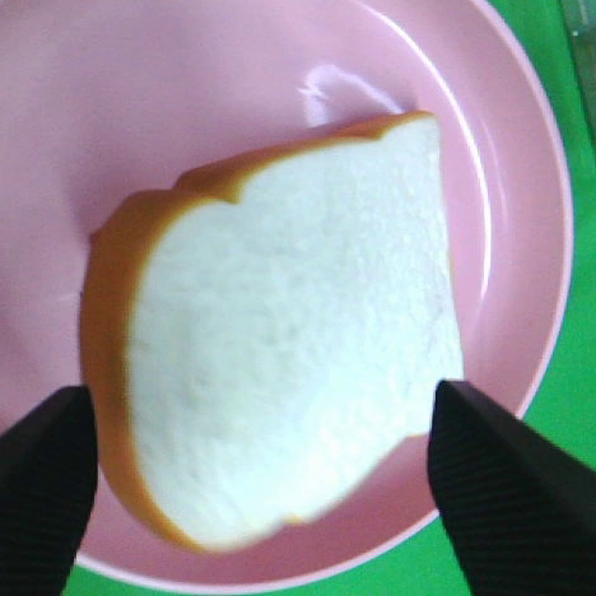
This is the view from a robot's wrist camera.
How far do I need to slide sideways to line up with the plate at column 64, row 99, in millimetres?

55 to the left

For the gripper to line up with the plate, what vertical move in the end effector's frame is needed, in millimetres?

52 up

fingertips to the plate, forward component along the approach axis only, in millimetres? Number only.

85

